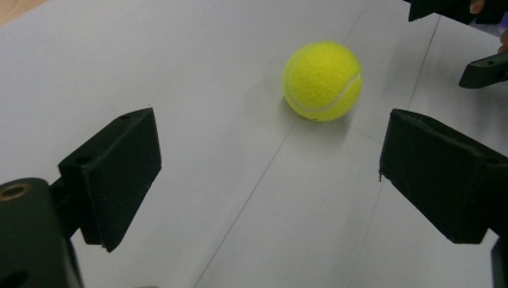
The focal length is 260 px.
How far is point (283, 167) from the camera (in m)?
0.22
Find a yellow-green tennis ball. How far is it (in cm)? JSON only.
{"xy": [321, 78], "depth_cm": 19.5}
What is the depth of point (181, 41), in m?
0.27
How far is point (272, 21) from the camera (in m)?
0.31
